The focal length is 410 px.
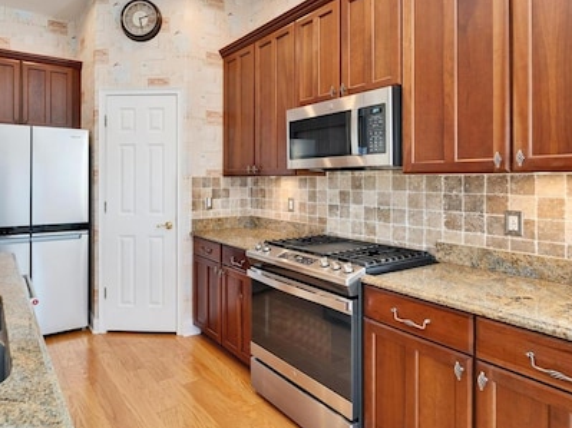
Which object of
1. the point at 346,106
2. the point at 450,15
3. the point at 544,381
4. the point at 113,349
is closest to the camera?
the point at 544,381

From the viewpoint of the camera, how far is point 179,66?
3378mm

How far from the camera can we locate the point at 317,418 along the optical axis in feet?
7.40

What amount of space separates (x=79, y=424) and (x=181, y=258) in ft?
4.95

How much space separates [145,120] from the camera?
11.0ft

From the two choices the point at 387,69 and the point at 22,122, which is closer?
the point at 387,69

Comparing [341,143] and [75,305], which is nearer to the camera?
[341,143]

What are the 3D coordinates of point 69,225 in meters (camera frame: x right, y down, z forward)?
(-1.88, 0.10, 3.33)

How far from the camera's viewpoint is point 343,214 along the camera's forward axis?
2.97 metres

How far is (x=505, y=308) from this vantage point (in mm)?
1638

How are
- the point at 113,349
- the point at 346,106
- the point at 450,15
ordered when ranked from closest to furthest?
the point at 450,15 → the point at 346,106 → the point at 113,349

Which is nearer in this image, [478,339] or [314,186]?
[478,339]

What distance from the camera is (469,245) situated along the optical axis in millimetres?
2298

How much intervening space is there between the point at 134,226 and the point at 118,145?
72 cm

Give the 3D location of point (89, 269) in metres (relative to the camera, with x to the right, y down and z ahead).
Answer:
(-1.78, 0.50, 3.52)

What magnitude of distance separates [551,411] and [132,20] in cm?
359

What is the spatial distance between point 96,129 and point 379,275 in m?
2.60

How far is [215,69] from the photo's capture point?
3.59 meters

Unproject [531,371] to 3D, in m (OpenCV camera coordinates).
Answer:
(0.79, 0.51, 1.56)

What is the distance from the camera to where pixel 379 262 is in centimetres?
213

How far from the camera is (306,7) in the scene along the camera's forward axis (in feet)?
8.72

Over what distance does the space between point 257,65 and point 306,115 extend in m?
0.85

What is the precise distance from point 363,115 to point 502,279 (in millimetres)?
1013
